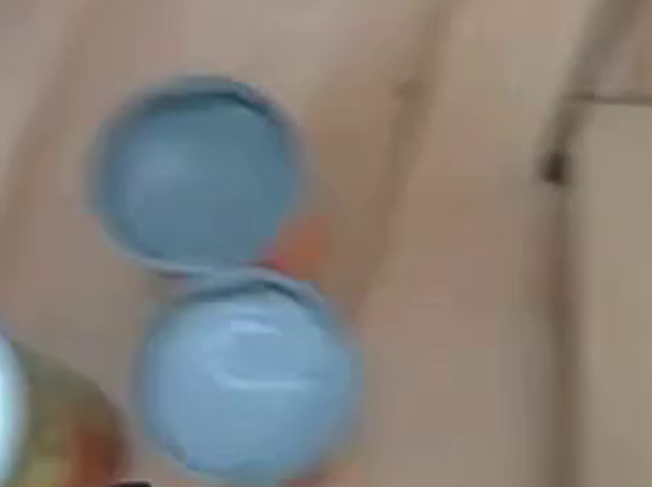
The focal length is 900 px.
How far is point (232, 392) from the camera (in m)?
0.262
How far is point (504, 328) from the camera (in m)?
0.321
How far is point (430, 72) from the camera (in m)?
0.342
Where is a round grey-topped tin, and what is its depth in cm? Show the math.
Pixel: (246, 383)
Opposite edges: (143, 343), (357, 415)
Size in pixels = sqrt((357 - 143)**2 + (415 - 343)**2) = 226 px
Physical size ~ 6.6 cm
Depth = focal length * physical size / size in pixels = 900 * 6.6 / 226 = 26.3 cm
